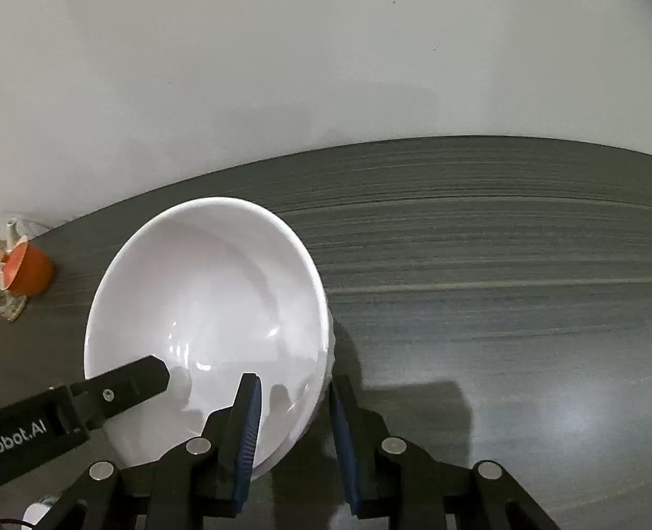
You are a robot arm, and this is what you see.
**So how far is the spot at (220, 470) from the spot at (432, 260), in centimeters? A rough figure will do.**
20

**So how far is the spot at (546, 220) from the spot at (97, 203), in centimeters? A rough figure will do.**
54

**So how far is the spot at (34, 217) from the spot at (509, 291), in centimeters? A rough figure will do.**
68

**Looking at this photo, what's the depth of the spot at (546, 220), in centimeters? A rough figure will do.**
22

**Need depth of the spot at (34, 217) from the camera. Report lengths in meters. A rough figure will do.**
0.41

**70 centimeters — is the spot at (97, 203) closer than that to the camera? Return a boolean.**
True

